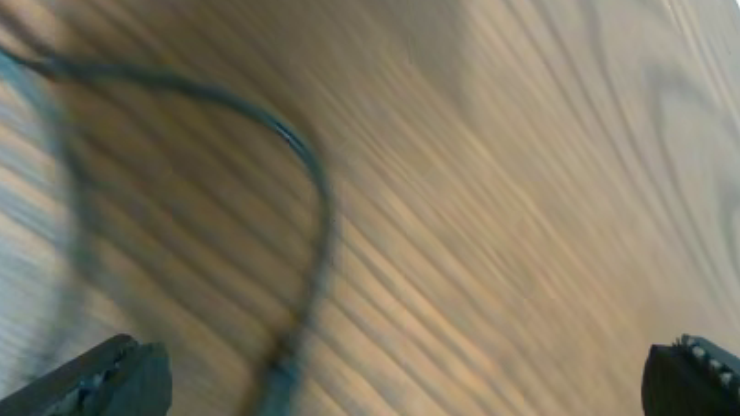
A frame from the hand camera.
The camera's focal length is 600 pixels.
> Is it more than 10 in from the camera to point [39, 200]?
nope
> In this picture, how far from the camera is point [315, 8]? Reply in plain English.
The estimated depth of point [315, 8] from the camera is 8.6 in.
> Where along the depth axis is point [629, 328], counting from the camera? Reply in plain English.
Point [629, 328] sits 13.4 in from the camera.
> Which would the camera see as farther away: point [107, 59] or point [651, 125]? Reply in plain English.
Checking point [107, 59] against point [651, 125], the farther from the camera turns out to be point [651, 125].
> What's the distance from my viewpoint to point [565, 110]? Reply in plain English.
The camera depth at point [565, 110] is 11.5 in.
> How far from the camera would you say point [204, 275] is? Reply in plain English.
Seen from the camera, point [204, 275] lies at a depth of 8.3 in.
